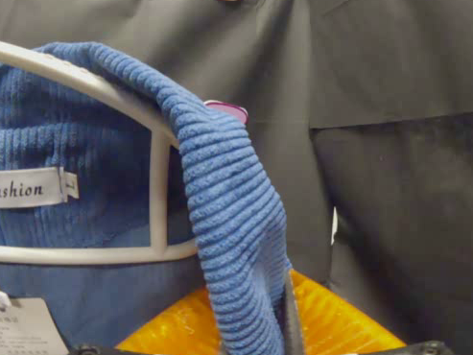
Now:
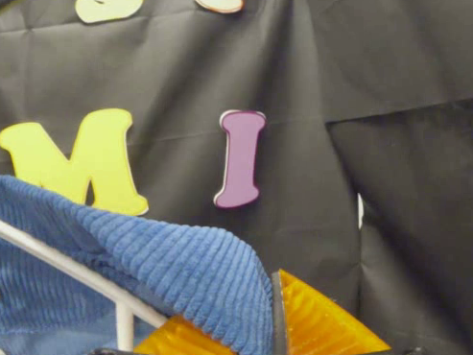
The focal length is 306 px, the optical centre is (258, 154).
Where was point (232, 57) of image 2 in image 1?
[223, 46]
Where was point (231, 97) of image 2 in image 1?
[215, 87]
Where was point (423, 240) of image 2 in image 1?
[403, 261]
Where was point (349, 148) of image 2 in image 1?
[332, 157]
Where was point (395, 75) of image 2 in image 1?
[394, 83]
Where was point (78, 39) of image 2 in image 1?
[65, 3]
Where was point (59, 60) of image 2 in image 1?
[41, 22]
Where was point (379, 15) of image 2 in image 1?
[385, 21]
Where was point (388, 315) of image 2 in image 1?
hidden
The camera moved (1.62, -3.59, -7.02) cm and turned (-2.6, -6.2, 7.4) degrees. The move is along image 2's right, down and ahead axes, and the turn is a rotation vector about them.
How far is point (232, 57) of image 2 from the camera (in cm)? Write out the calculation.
In image 1: (223, 46)
Lens distortion: too large to triangulate
Estimated depth ~ 79.3 cm
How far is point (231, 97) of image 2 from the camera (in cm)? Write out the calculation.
In image 1: (215, 87)
Lens distortion: too large to triangulate
Estimated depth ~ 78.2 cm
